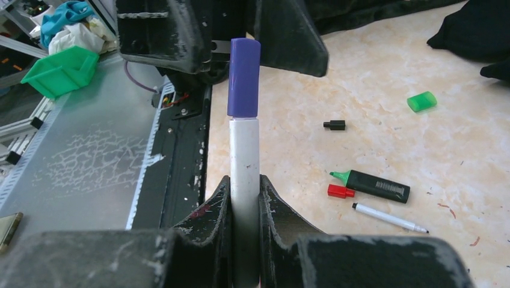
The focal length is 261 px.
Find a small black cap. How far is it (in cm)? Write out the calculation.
Pixel: (334, 125)
Edges: (323, 125), (345, 125)
Apparent size = 345 − 323 = 22 px
Actual size ≈ 3.4 cm
Distance from the camera = focal length × actual size / apparent size = 261 × 3.4 / 22 = 40.3 cm
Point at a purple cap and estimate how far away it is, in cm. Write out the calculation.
Pixel: (243, 78)
Edges: (242, 117), (245, 37)
Apparent size = √((245 − 242)² + (117 − 37)²) = 80 px
Actual size ≈ 3.0 cm
Distance from the camera = focal length × actual size / apparent size = 261 × 3.0 / 80 = 9.8 cm
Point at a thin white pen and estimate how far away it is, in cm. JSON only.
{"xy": [389, 218], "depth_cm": 30.9}
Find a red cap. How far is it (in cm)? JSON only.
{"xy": [340, 191], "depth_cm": 34.4}
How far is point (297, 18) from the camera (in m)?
0.146
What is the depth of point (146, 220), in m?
0.416
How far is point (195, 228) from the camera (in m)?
0.076
